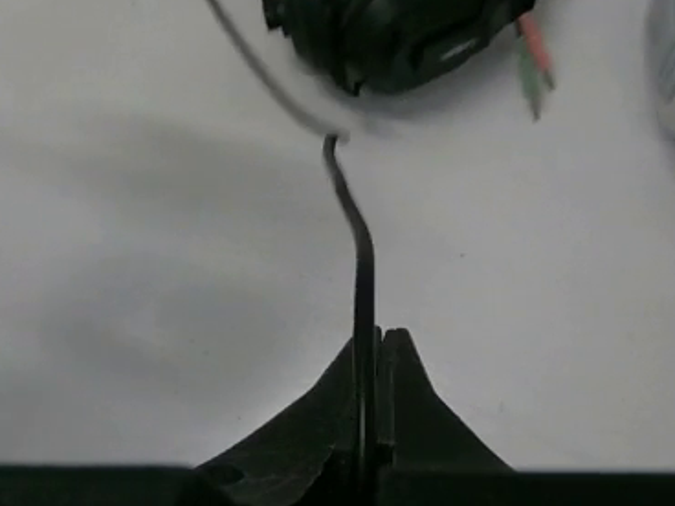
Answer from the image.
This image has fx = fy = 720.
the spot at pixel (554, 341) camera distance ... 349 mm
the spot at pixel (442, 24) vs the spot at pixel (211, 98) closest ... the spot at pixel (442, 24)
the spot at pixel (367, 459) z-depth ... 83 mm
the spot at pixel (96, 76) range from camera ... 468 mm
sensor-to-spot at pixel (496, 191) distance ... 386 mm
range to the spot at pixel (281, 162) ... 419 mm
